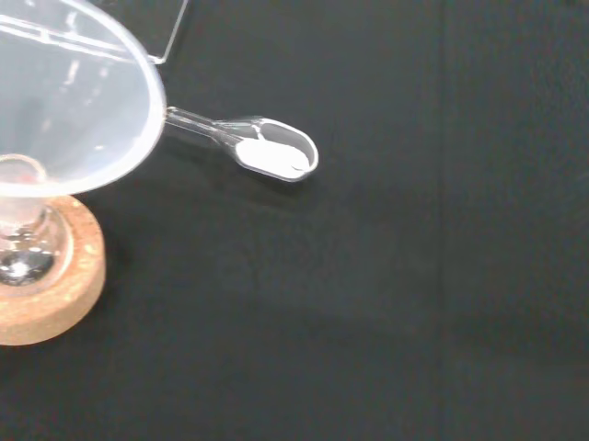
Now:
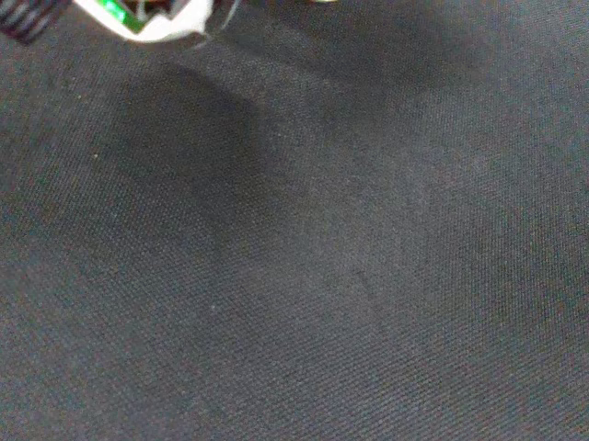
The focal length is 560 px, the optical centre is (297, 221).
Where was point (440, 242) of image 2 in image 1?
[333, 272]
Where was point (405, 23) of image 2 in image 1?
[324, 186]
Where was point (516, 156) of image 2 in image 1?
[364, 241]
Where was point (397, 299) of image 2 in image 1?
[317, 292]
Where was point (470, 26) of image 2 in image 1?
[350, 186]
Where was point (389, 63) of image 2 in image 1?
[317, 204]
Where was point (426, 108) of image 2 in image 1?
[331, 222]
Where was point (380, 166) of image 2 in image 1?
[313, 245]
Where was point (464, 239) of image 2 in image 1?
[342, 271]
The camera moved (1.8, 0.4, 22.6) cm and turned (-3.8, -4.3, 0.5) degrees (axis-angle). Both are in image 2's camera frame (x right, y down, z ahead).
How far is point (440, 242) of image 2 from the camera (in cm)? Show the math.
Match in image 1: (333, 272)
Lens distortion: small
With the camera's turn undone = (333, 272) rotated by (3.8, 4.3, -0.5) degrees = (376, 234)
Disparity in x = 376 − 440 = -64 px
Pixels from centre = 376 − 297 = 79 px
Depth = (focal length × move right − pixels from centre × move ahead) / disparity = (560 × 1.8 − 79 × 22.6) / (-64) = (1008 − 1785.4) / (-64) = -777.4 / (-64) = 12.1 cm
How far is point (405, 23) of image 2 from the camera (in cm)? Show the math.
Match in image 1: (324, 186)
Lens distortion: small
With the camera's turn undone = (324, 186) rotated by (3.8, 4.3, -0.5) degrees = (366, 148)
Disparity in y = 148 − 23 = 125 px
Pixels from centre = 148 − 221 = -73 px
Depth = (focal length × move down − pixels from centre × move ahead) / disparity = (560 × 0.4 − (-73) × 22.6) / 125 = (224 − (-1649.8)) / 125 = 1873.8 / 125 = 15.0 cm
